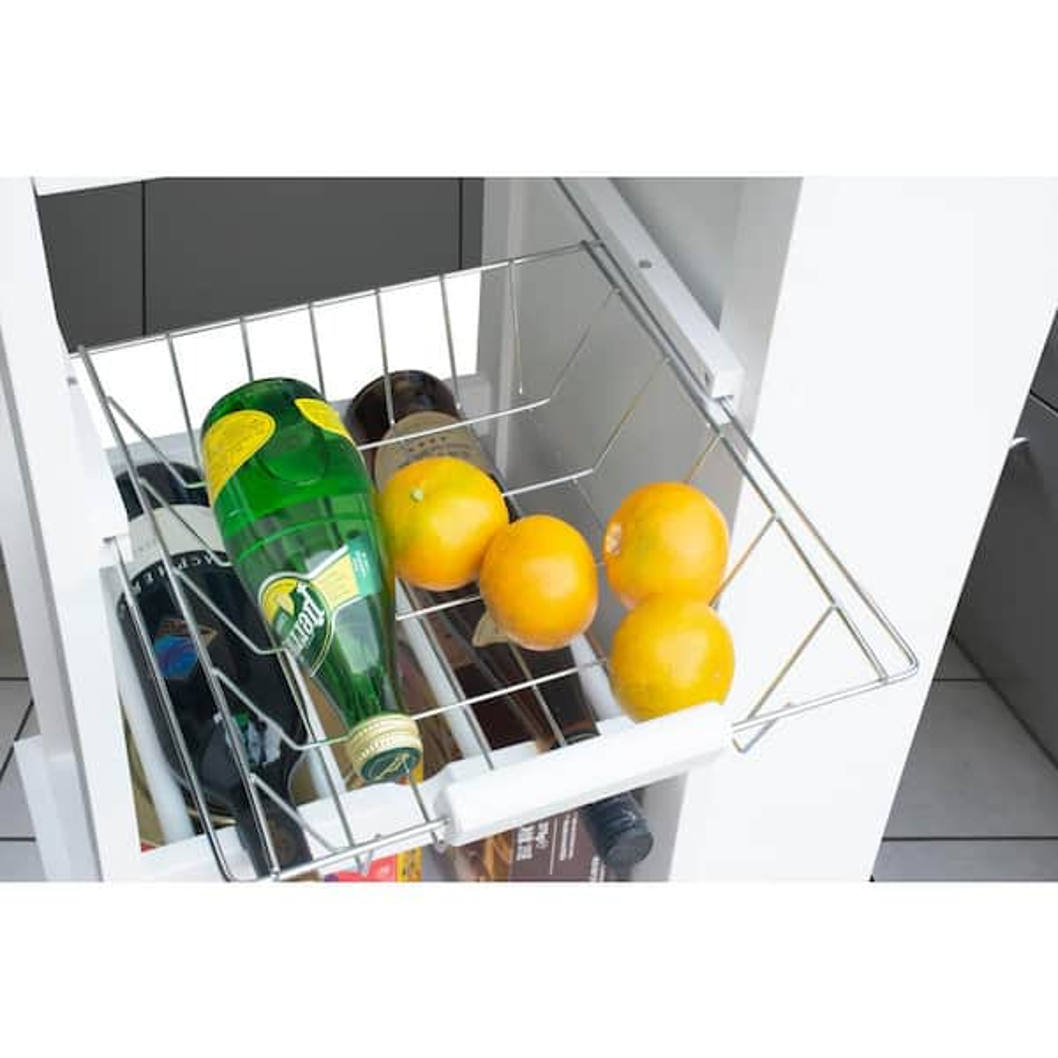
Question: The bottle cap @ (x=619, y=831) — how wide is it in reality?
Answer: 0.031 m

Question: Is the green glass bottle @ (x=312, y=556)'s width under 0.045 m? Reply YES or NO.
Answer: NO

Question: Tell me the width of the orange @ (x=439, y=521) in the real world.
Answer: 0.071 m

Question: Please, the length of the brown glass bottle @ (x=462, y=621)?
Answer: 0.334 m

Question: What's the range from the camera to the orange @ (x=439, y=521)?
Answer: 1.099 m

